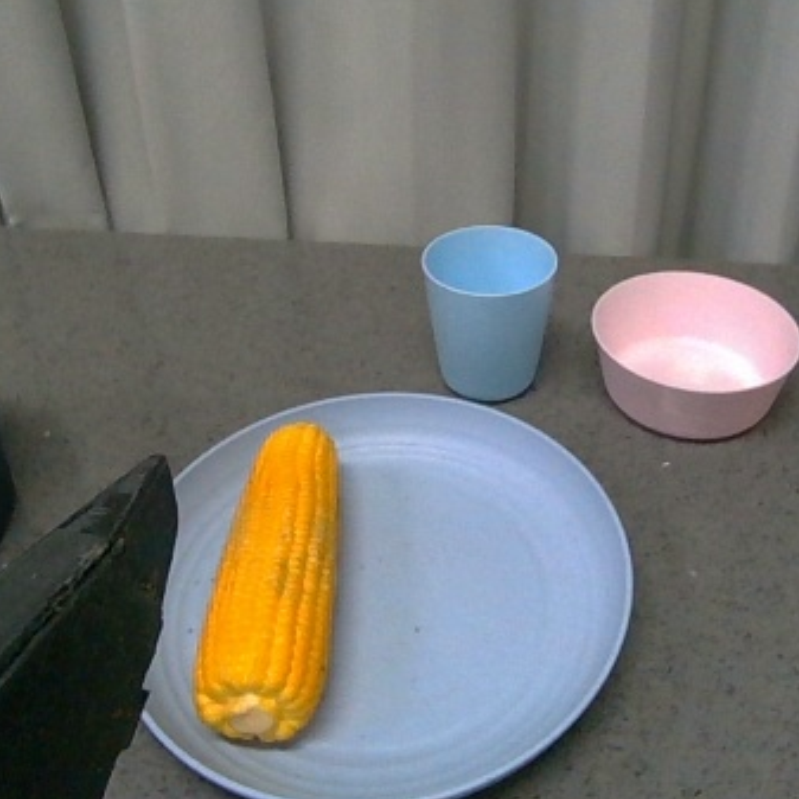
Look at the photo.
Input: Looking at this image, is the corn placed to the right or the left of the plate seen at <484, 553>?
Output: Left
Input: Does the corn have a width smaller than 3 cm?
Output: No
